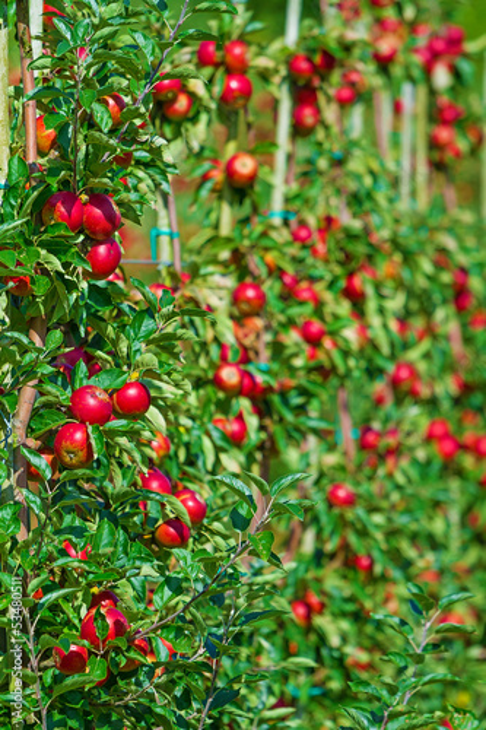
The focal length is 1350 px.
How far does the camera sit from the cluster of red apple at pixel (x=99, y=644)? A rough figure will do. 201 centimeters
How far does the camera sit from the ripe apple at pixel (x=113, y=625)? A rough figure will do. 203 centimeters
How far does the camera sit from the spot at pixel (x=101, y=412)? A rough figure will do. 203 centimeters
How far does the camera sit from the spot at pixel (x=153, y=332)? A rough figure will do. 213 centimeters
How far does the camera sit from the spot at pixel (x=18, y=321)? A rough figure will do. 211 centimeters
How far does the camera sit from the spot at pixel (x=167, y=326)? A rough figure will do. 217 centimeters
